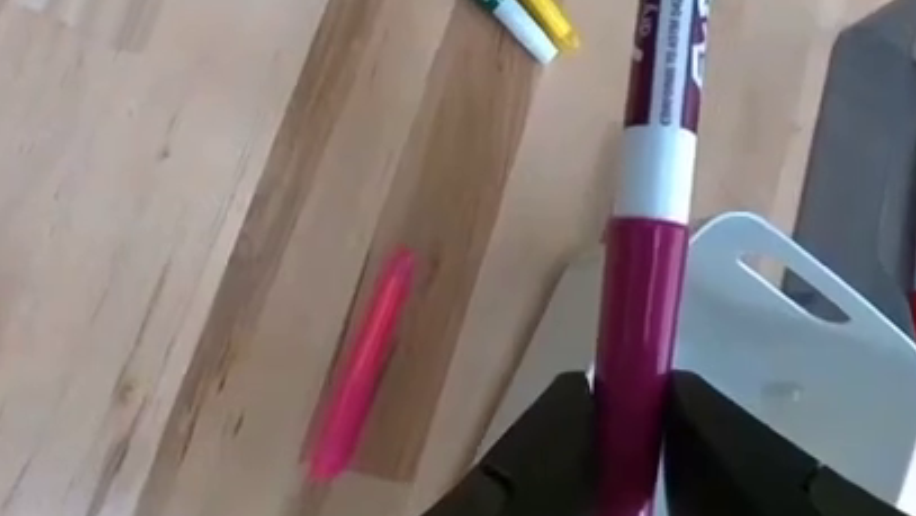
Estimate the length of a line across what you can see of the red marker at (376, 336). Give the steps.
Actual size: about 8.9 cm
Edge pixels: (317, 481), (410, 254)
Size in the image = sqrt((410 - 317)^2 + (481 - 254)^2) = 245 px
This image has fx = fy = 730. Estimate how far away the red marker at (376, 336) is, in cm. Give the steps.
Distance from the camera = focal length * actual size / size in the image = 730 * 8.9 / 245 = 26.5 cm
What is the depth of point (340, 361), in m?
0.266
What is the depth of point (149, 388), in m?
0.239
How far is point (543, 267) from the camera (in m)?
0.304
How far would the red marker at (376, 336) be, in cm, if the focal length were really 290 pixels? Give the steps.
Distance from the camera = focal length * actual size / size in the image = 290 * 8.9 / 245 = 10.5 cm
